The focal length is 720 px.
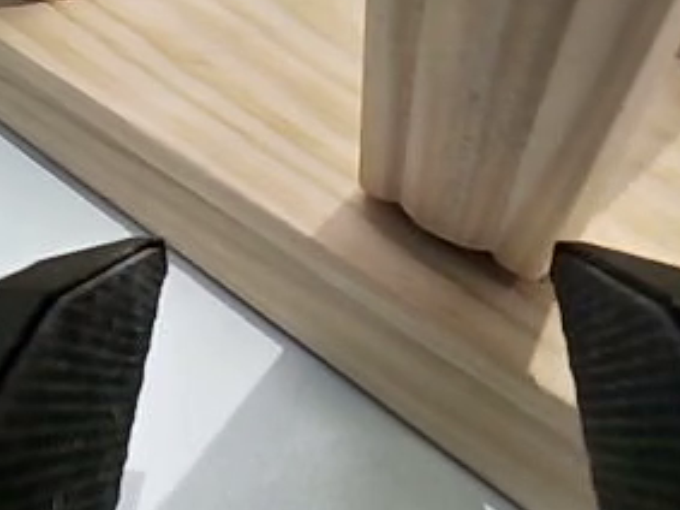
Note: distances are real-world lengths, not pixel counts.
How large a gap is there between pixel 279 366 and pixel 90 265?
6.1 cm

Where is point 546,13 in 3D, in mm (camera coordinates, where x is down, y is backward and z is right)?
(-30, -90, 26)

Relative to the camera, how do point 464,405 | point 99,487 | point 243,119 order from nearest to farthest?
point 99,487
point 464,405
point 243,119

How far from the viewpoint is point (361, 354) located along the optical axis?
5.14 inches

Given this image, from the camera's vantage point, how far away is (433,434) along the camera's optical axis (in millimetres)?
127

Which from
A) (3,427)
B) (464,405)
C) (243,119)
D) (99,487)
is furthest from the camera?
(243,119)

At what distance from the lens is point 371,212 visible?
130 millimetres

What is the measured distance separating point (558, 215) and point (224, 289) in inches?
2.72

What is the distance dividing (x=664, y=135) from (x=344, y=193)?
0.076 meters

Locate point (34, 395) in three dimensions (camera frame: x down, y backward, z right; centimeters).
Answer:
(1.3, -6.8, -2.8)

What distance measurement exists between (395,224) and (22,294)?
6.9 centimetres

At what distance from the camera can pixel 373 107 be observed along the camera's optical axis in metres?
0.121

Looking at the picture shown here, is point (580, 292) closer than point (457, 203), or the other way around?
point (580, 292)

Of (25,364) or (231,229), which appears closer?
(25,364)

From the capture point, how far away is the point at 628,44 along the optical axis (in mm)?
86

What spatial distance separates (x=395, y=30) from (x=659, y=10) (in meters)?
0.038

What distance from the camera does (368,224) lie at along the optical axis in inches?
5.05

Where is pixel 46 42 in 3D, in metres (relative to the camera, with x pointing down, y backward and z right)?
(-0.049, -0.168, -0.067)

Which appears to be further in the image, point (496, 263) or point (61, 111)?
point (61, 111)

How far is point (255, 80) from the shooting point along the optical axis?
164mm

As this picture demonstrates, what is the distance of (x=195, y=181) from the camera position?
0.141m

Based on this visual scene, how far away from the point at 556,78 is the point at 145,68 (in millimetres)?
102

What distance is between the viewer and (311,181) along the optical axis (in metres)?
0.137
